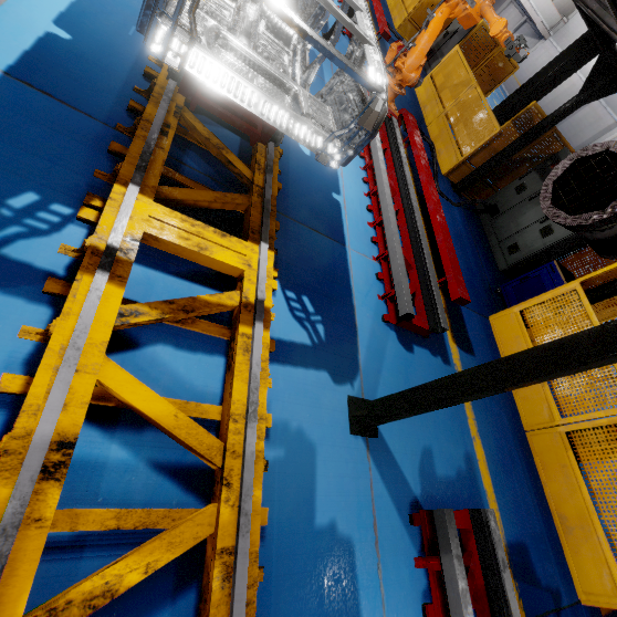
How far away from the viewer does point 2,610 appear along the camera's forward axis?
1583mm

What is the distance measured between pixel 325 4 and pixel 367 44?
1.49 ft

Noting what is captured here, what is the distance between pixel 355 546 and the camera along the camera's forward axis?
2.95 m

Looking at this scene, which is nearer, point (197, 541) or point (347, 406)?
point (197, 541)

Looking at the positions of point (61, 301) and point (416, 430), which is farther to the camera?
point (416, 430)

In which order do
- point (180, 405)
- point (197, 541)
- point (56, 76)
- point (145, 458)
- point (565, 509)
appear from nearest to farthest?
1. point (197, 541)
2. point (145, 458)
3. point (180, 405)
4. point (56, 76)
5. point (565, 509)

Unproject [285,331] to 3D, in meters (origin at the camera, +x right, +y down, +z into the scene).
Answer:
(-0.22, 0.21, 3.44)

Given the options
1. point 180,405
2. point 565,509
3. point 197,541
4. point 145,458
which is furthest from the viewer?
point 565,509

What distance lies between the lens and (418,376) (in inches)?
175

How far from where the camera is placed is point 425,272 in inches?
204

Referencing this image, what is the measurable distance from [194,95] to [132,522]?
373cm

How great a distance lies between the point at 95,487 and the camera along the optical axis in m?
2.11

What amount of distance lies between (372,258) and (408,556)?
11.1 ft

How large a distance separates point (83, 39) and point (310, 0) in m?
3.31

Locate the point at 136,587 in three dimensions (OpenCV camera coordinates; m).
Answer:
(-0.95, 1.54, 2.04)

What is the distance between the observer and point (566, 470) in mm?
4983

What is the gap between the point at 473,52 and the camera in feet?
31.6

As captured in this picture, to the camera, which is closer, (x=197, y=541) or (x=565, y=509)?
(x=197, y=541)

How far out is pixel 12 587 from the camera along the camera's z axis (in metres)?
1.62

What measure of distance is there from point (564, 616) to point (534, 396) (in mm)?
2644

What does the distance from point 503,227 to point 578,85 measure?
79.6ft

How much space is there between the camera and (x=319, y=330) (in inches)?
147

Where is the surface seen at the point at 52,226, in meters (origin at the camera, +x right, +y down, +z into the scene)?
(-1.83, -0.59, 2.54)
